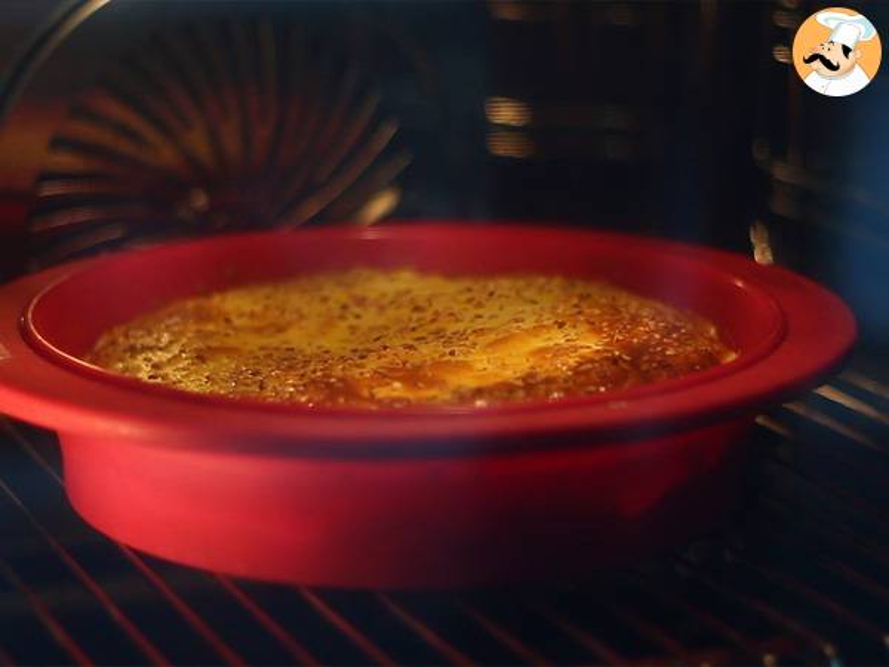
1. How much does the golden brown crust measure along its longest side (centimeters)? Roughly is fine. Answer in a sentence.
The actual length of the golden brown crust is close to 24 cm.
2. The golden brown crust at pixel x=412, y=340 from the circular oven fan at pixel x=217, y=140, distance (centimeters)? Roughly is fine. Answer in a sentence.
distance from the golden brown crust at pixel x=412, y=340 to the circular oven fan at pixel x=217, y=140 is roughly 17 cm
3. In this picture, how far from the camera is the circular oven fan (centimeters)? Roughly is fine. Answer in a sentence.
The range from the camera to the circular oven fan is 84 cm.
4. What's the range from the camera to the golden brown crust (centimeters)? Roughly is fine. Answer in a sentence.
From the lens, the golden brown crust is about 73 cm away.
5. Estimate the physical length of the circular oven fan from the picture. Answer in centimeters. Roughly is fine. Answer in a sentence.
Measured along its longest side, the circular oven fan is about 16 cm.
